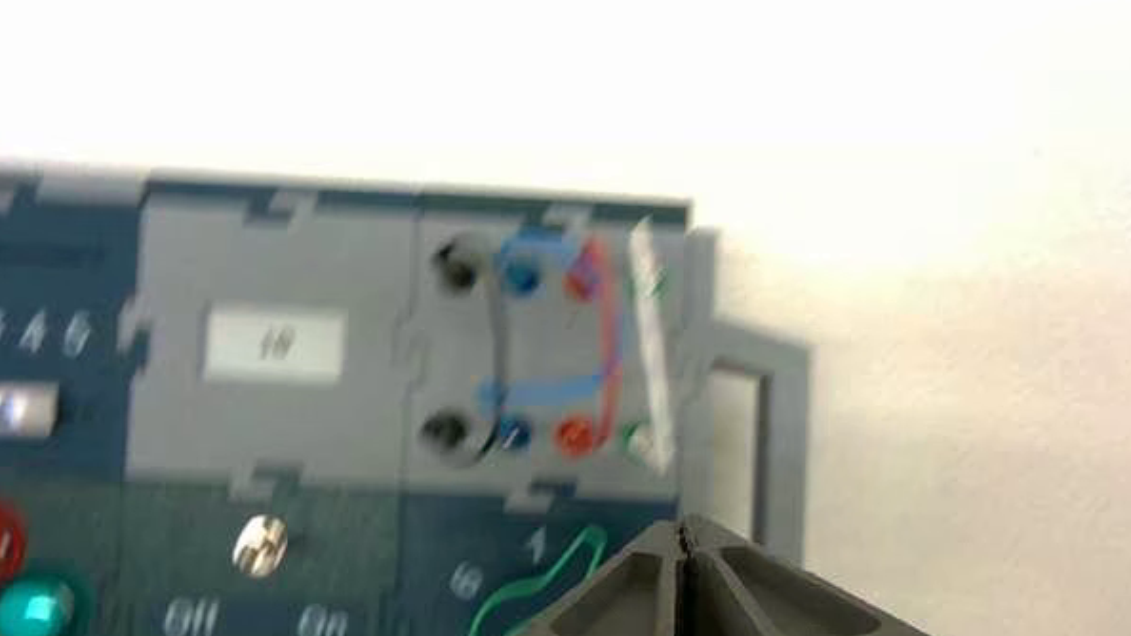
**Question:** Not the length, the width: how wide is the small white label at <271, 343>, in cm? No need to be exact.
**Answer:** About 3cm, judging by the image.

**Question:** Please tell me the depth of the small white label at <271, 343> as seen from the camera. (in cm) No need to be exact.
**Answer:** Looks like 30cm.

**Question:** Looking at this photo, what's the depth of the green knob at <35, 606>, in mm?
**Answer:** I'd say 280mm.

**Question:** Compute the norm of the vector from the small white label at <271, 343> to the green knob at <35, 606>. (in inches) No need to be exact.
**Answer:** Looks like 5in.

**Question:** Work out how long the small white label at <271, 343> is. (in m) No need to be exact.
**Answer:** Best guess, 0.05m.

